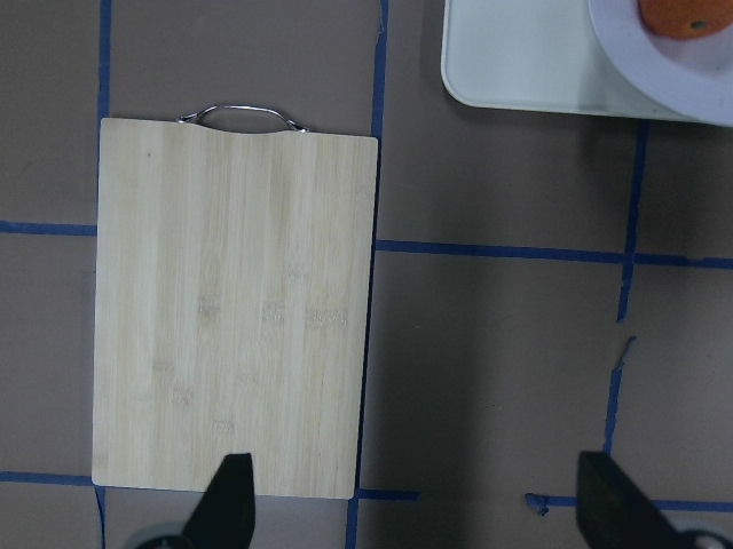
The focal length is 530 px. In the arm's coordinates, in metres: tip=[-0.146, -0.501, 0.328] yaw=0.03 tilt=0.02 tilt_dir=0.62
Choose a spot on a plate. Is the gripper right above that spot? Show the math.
Plate: at (685, 74)
Going straight down, the gripper lands at: (376, 306)
Offset right in the image ~ 0.252 m
Offset up in the image ~ 0.193 m
Image right, in the arm's axes = (cos(yaw), sin(yaw)) = (cos(0.03), sin(0.03)) = (1.000, 0.030)
Image up, in the arm's axes = (-sin(yaw), cos(yaw)) = (-0.030, 1.000)
Move = offset right * image right + offset up * image up = 0.252 * (1.000, 0.030) + 0.193 * (-0.030, 1.000) = (0.246, 0.201) m
Target = tip + move = (-0.146, -0.501) + (0.246, 0.201) = (0.100, -0.300) m
Length of the move = sqrt(0.246**2 + 0.201**2) = 0.318 m
Lined up (within 0.02 m)? 0.318 >= 0.02, so no
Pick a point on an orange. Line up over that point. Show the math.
Orange: at (680, 20)
Going straight down, the gripper lands at: (376, 306)
Offset right in the image ~ 0.243 m
Offset up in the image ~ 0.234 m
Image right, in the arm's axes = (cos(yaw), sin(yaw)) = (cos(0.03), sin(0.03)) = (1.000, 0.030)
Image up, in the arm's axes = (-sin(yaw), cos(yaw)) = (-0.030, 1.000)
Move = offset right * image right + offset up * image up = 0.243 * (1.000, 0.030) + 0.234 * (-0.030, 1.000) = (0.236, 0.241) m
Target = tip + move = (-0.146, -0.501) + (0.236, 0.241) = (0.090, -0.260) m
Length of the move = sqrt(0.236**2 + 0.241**2) = 0.337 m
Already lined up (within 0.02 m)? 0.337 >= 0.02, so no
